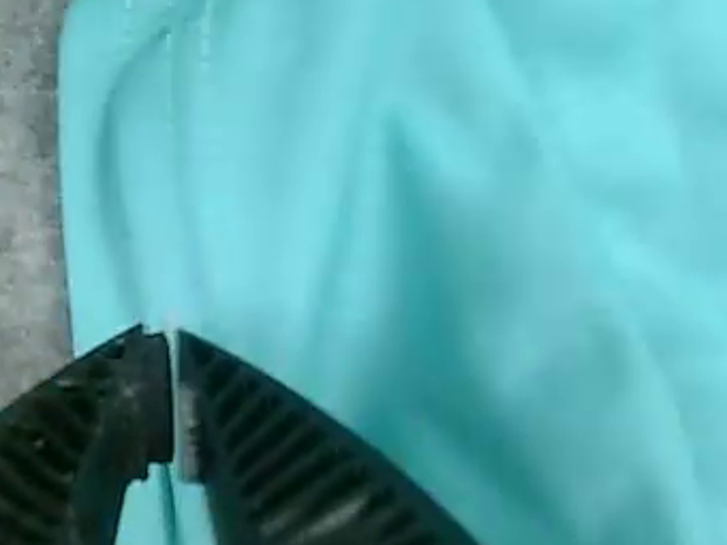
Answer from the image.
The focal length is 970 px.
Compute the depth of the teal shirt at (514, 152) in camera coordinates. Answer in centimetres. Around 15.0 centimetres.
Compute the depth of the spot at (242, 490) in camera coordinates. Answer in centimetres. Around 10.3 centimetres.
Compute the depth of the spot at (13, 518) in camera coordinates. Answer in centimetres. Around 9.4 centimetres.
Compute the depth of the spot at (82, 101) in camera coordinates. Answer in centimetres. Around 14.1 centimetres.
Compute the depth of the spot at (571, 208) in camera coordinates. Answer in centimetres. Around 15.3 centimetres.
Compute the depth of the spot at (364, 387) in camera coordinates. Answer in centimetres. Around 16.2 centimetres.
